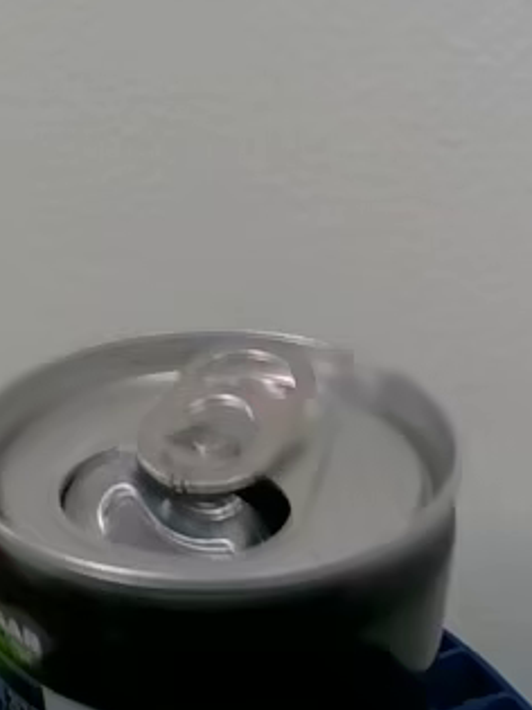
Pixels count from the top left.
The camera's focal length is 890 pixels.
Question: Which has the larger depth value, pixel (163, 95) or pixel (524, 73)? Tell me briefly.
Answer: Pixel (163, 95) is further away.

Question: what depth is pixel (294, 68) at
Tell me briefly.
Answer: Somewhere near 0.184 m.

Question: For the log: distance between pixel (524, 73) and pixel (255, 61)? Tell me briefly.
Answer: About 0.054 m apart.

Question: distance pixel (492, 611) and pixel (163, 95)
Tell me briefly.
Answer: Straight line: 0.140 m.

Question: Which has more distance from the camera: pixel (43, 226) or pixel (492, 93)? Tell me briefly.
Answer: Pixel (43, 226) is further away.

